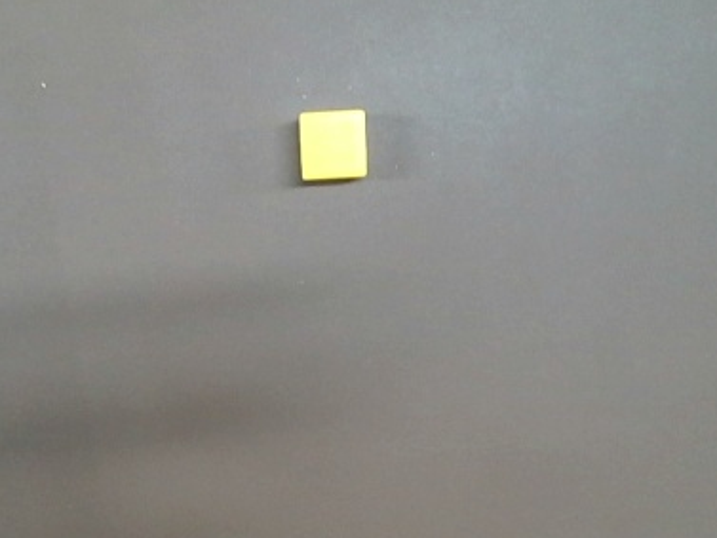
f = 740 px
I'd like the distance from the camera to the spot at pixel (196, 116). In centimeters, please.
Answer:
about 60.2 centimeters
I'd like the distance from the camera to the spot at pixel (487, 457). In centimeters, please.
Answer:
about 65.4 centimeters
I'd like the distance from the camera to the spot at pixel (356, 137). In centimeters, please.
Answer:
about 58.0 centimeters
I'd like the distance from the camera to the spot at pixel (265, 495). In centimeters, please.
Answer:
about 65.0 centimeters
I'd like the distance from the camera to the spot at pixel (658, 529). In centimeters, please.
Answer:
about 67.1 centimeters
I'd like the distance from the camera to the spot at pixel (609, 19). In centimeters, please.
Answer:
about 60.7 centimeters
